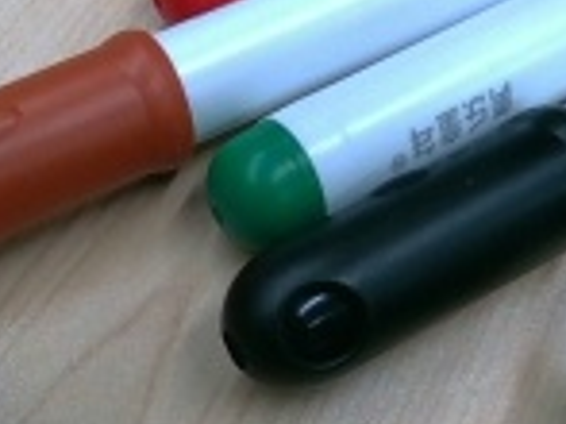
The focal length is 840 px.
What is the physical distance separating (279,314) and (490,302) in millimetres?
33

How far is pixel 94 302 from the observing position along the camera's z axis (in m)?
0.10

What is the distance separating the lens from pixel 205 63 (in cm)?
10.0

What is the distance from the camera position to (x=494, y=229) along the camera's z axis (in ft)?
0.31

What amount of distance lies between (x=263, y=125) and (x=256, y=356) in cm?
2.7

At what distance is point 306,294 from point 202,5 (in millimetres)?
44

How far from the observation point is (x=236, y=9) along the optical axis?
105mm

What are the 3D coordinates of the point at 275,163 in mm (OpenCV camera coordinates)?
(-1, -5, 95)

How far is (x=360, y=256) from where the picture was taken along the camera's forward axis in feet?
0.29

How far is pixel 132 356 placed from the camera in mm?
97

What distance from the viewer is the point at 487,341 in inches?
4.10

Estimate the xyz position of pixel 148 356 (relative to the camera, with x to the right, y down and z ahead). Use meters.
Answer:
(-0.016, 0.017, 0.097)

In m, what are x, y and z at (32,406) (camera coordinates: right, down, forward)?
(-0.029, 0.022, 0.092)

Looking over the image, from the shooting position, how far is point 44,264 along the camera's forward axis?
101mm

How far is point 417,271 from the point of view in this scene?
0.295ft

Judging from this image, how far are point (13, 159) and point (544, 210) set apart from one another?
5.8 centimetres

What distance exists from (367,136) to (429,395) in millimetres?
31
